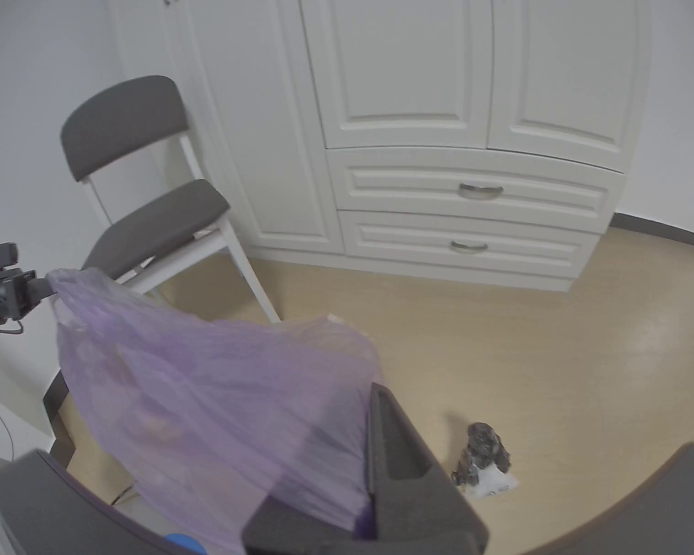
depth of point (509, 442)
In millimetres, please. 398 mm.
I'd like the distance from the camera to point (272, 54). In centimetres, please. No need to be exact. 42 cm.
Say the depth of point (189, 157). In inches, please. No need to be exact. 24 in.
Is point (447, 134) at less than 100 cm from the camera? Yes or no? Yes.
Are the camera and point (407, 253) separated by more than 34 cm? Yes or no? Yes.
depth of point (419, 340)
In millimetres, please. 636 mm.
